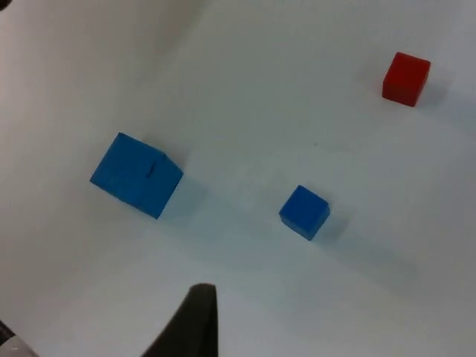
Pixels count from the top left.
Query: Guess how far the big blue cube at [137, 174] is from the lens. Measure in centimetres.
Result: Roughly 36.9 centimetres.
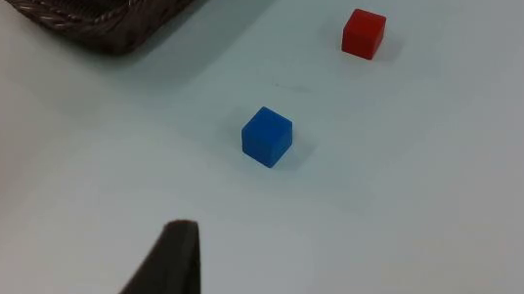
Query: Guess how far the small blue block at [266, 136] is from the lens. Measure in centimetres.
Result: Roughly 44.8 centimetres.
